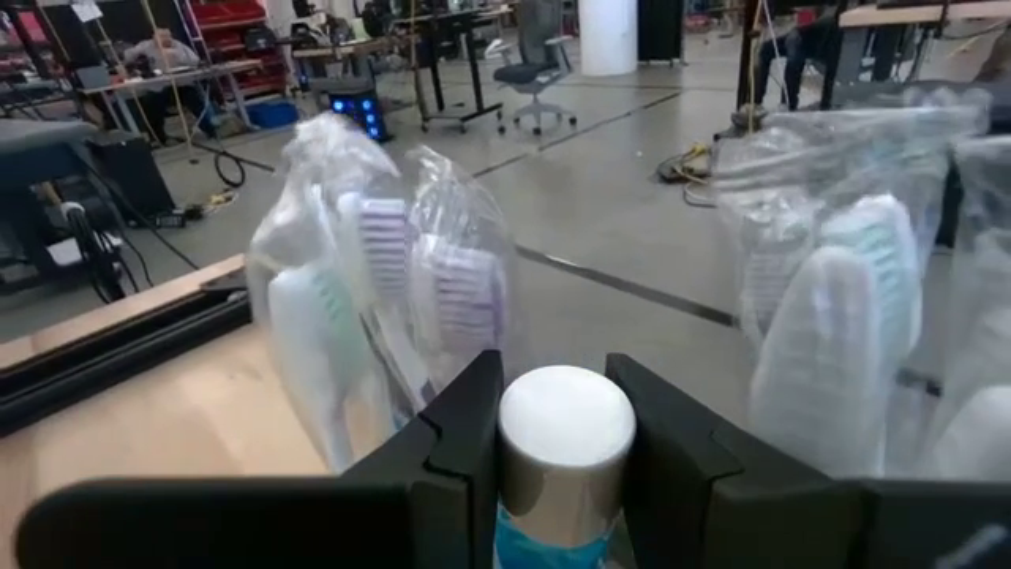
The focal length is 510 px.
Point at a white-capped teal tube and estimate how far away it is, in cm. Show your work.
Location: (566, 418)
Edges: (503, 466), (623, 469)
Span in pixels = √((623 − 503)² + (469 − 466)²) = 120 px
Physical span ≈ 1.9 cm
Depth = focal length × physical span ÷ span in pixels = 510 × 1.9 ÷ 120 = 8.1 cm
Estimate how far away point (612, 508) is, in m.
0.083
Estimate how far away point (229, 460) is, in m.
0.322
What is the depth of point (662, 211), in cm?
267.0
